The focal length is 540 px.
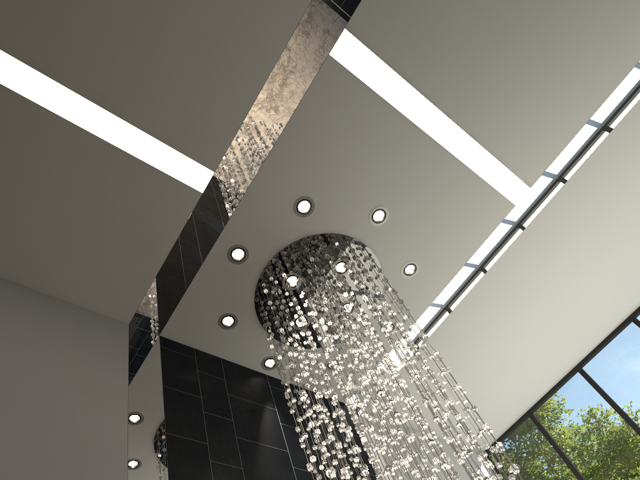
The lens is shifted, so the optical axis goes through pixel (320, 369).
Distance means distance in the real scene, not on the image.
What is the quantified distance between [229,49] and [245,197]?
1.08m

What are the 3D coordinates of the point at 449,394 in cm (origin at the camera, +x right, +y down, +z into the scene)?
(161, 31, 674)

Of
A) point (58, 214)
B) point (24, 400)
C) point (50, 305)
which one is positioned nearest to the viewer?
point (24, 400)

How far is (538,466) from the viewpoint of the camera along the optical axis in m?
7.04

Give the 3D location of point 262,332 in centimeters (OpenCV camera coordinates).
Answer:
(-57, -37, 539)

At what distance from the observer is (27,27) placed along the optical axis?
3410 millimetres

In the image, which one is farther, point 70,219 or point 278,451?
point 278,451

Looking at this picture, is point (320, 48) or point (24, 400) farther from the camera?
point (320, 48)

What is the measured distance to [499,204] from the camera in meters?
5.16

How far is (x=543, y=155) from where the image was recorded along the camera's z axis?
16.2 ft

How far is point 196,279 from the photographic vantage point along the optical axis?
4.83 m

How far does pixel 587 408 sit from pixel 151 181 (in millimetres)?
5670

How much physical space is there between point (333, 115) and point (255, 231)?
113cm

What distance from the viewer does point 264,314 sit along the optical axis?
4851 mm

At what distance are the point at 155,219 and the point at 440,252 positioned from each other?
8.85 feet

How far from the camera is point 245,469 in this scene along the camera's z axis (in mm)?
4404

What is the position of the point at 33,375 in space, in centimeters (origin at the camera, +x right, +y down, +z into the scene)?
(-202, 5, 379)

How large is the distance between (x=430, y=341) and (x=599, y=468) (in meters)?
2.58

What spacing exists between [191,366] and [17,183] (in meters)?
2.00

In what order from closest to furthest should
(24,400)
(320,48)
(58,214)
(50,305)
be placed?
(24,400)
(320,48)
(58,214)
(50,305)

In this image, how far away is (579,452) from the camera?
666cm

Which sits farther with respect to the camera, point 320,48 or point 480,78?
point 480,78

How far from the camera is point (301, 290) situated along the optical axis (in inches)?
204
